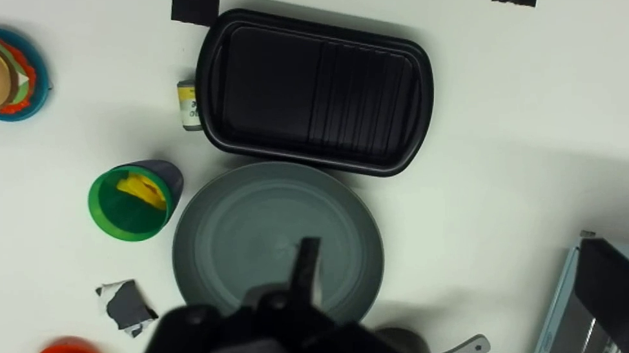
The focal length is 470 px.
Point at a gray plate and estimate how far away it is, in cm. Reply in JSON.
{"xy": [270, 217], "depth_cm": 58.6}
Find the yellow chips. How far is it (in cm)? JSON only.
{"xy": [143, 190], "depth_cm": 51.4}
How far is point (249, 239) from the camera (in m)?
0.594
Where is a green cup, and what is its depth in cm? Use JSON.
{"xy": [128, 221], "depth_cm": 50.5}
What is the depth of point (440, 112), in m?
0.562
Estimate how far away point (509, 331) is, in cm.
66.1
